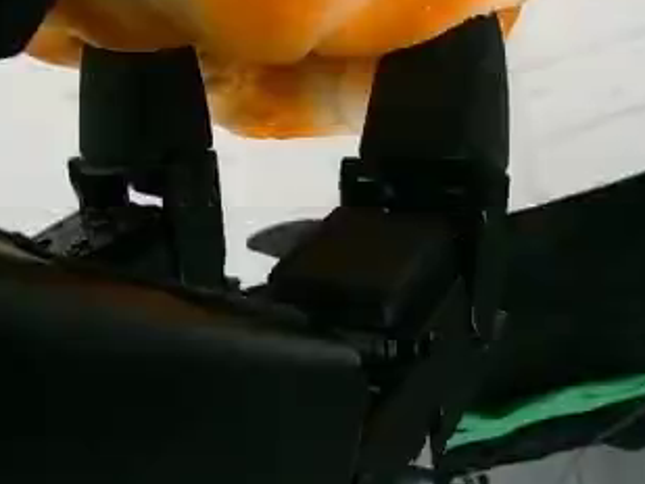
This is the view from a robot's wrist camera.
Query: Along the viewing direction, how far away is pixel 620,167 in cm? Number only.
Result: 49.9
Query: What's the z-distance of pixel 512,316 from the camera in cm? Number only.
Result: 82.3
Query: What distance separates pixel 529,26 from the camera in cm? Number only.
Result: 30.3
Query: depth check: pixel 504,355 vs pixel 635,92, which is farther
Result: pixel 504,355
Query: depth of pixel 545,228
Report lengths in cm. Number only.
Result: 83.2
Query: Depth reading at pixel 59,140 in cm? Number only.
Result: 33.2
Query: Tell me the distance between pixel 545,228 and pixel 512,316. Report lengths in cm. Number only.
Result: 9.6
